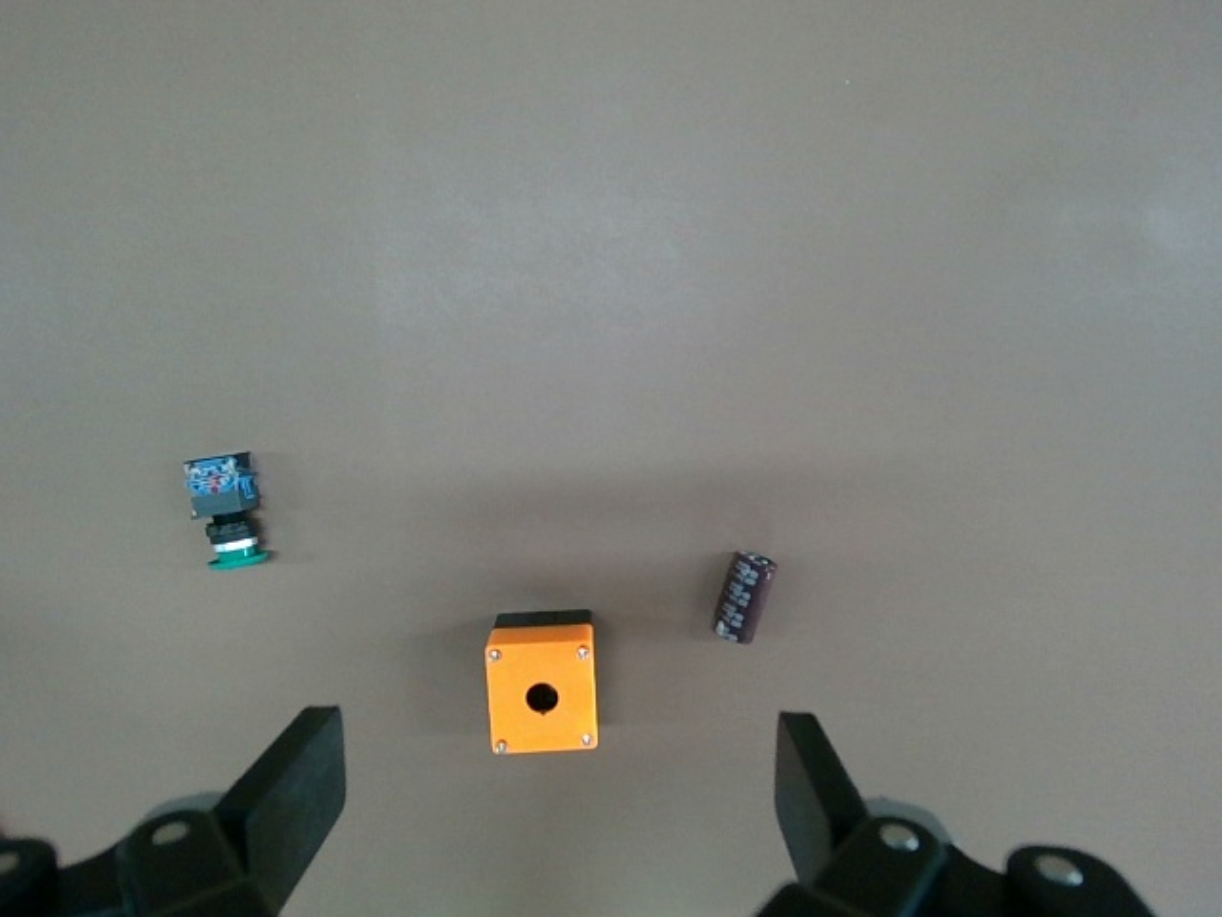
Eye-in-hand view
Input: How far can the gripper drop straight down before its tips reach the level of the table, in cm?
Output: 37.7 cm
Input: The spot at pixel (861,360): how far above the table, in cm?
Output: 0.0 cm
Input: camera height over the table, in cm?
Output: 53.0 cm
